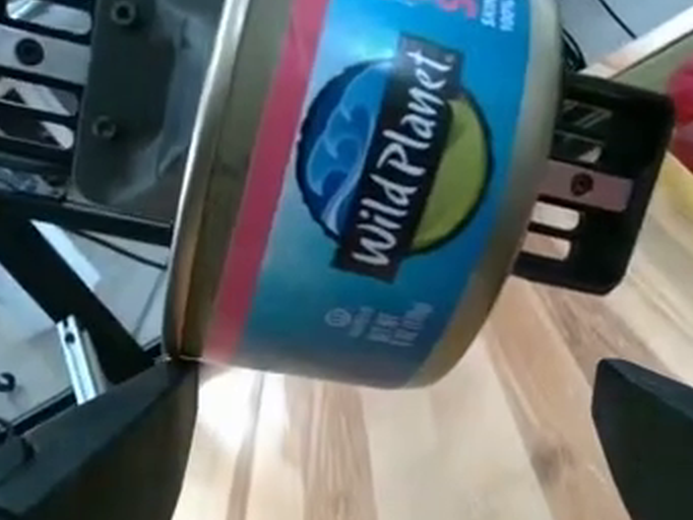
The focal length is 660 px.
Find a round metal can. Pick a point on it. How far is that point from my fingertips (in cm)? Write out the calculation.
Where the fingertips would meet: pixel (398, 382), depth ≈ 10.9 cm
Round metal can: pixel (381, 102), depth ≈ 8.2 cm
Forward = object depth - fingertip depth = 8.2 - 10.9 = -2.7 cm
Right of the fingertips ≈ -0.5 cm
Down from the fingertips ≈ -3.9 cm
Distance = sqrt(forward^2 + right^2 + down^2) = sqrt((-2.7)^2 + (-0.5)^2 + (-3.9)^2) = 4.8 cm
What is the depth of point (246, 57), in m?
0.08
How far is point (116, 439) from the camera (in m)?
0.08
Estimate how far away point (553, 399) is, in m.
0.35
